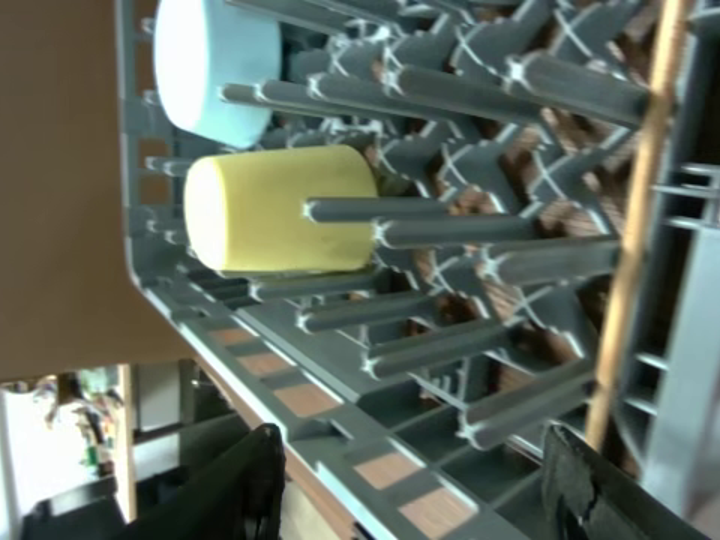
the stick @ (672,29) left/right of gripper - Right.
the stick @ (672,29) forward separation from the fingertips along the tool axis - 10 cm.
